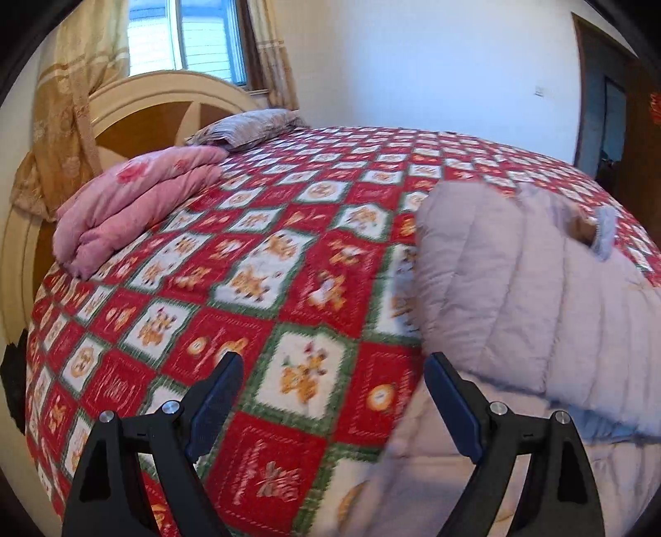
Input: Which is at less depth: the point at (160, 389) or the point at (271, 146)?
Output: the point at (160, 389)
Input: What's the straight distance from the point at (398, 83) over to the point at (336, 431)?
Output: ~217.4 cm
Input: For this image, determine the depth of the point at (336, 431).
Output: ~15.9 cm
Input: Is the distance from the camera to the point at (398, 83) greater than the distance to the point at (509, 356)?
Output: yes
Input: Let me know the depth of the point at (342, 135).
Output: ~97.1 cm
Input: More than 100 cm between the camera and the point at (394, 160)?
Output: no
